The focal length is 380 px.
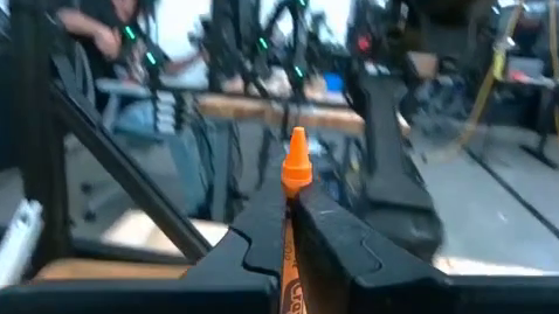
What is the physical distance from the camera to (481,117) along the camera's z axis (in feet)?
13.647

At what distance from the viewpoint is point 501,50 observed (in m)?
3.549

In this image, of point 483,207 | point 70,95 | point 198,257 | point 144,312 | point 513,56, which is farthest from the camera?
point 513,56

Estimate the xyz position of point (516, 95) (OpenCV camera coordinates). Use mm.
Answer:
(2482, -655, 4067)

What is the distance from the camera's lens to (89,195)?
7.156 feet

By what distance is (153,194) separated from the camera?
38.3 cm

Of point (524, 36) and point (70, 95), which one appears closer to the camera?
point (70, 95)

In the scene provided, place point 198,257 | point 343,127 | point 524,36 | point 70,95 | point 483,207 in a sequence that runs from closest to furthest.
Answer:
1. point 70,95
2. point 198,257
3. point 343,127
4. point 483,207
5. point 524,36

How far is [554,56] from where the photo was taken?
381.7 cm

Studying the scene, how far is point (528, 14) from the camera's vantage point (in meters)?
3.779

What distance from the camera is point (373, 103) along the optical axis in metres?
0.497

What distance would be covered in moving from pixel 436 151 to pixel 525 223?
1349 mm

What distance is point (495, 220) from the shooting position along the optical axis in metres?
2.564

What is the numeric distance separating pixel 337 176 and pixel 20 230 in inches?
81.42

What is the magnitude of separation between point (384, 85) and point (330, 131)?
2.799 feet

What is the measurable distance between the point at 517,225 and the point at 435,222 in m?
2.563

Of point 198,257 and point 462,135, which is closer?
point 198,257

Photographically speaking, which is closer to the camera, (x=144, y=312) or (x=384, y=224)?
(x=144, y=312)

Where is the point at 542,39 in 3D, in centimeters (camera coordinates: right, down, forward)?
(259.9, -117.3, 381.5)

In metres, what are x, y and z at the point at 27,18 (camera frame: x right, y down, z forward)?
(-0.227, -0.125, 0.322)

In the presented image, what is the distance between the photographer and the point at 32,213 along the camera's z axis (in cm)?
38.0

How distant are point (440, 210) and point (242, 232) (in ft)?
9.146

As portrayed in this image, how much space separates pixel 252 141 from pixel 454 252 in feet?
4.844
